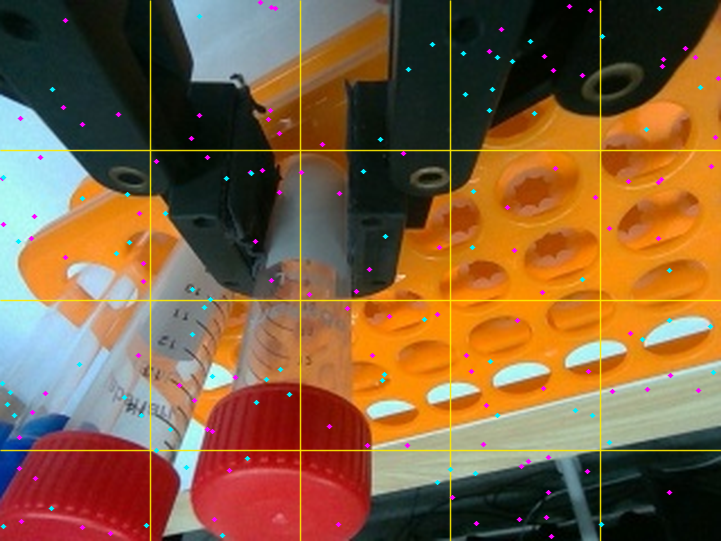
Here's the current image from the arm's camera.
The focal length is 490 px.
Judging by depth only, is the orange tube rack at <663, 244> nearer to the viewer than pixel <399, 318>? yes
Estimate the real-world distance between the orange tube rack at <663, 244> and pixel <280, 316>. ~102 millimeters
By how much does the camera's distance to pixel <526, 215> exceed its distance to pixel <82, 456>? ~54 millimeters
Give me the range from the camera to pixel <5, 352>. ~231 millimeters
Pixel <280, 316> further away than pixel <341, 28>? no
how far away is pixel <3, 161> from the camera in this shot ~161 millimeters
